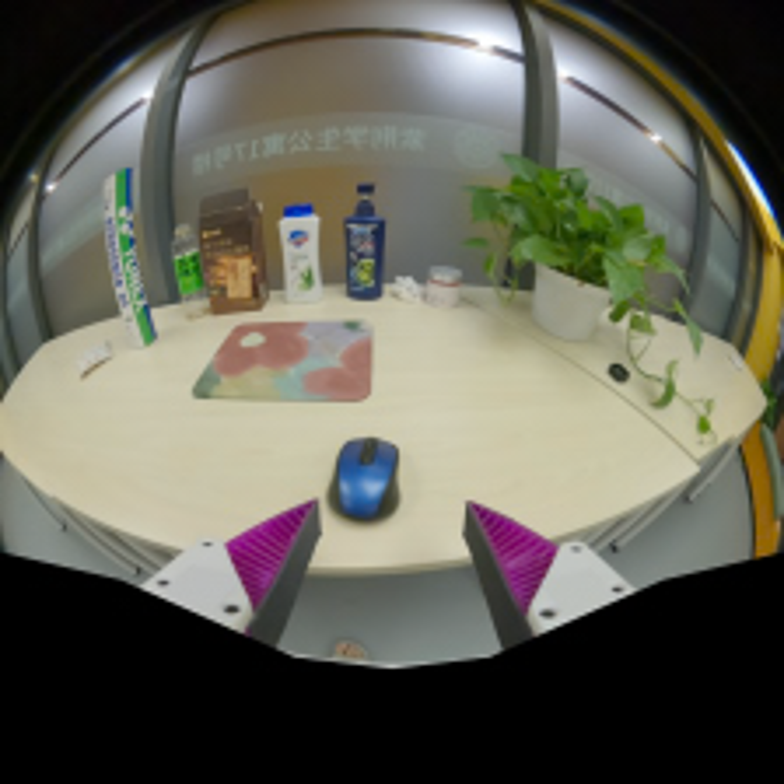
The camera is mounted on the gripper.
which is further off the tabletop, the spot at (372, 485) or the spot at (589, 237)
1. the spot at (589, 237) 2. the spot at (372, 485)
1.

